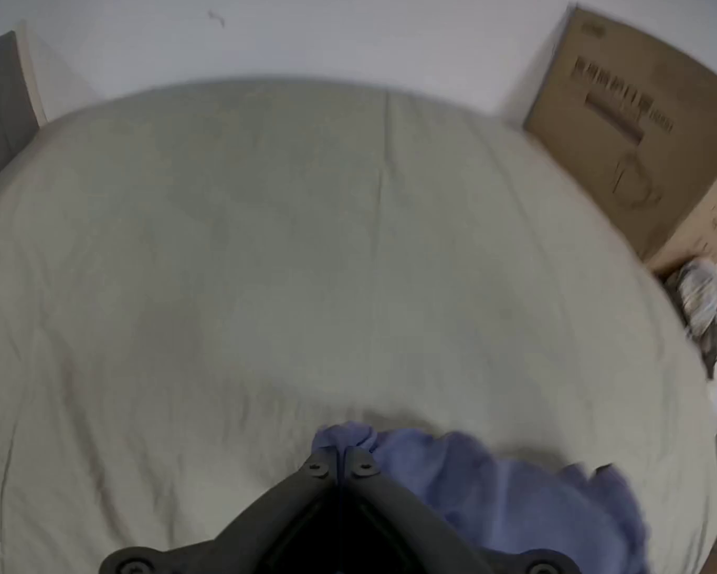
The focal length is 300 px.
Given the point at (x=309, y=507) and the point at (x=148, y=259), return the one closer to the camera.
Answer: point at (x=309, y=507)
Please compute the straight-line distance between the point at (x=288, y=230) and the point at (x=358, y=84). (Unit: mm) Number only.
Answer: 651
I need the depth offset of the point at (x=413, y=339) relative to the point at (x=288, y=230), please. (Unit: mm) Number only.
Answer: -49
